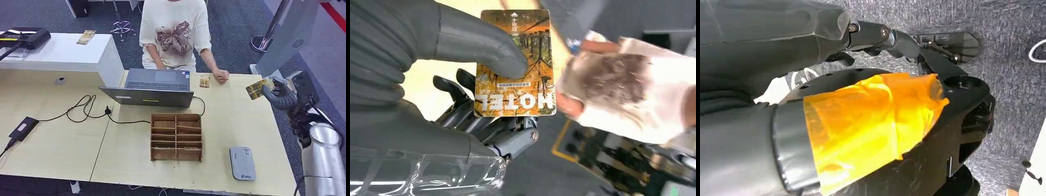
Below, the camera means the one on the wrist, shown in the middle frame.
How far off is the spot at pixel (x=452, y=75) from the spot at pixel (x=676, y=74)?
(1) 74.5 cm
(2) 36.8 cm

1

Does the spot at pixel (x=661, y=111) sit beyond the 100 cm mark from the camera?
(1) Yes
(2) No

2

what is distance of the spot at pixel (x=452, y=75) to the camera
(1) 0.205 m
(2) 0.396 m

2

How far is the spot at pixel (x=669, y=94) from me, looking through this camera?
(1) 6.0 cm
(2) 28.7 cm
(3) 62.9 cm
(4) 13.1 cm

3

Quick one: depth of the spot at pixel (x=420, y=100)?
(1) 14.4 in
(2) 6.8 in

1

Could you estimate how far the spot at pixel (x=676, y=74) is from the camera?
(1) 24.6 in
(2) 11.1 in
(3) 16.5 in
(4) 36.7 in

1

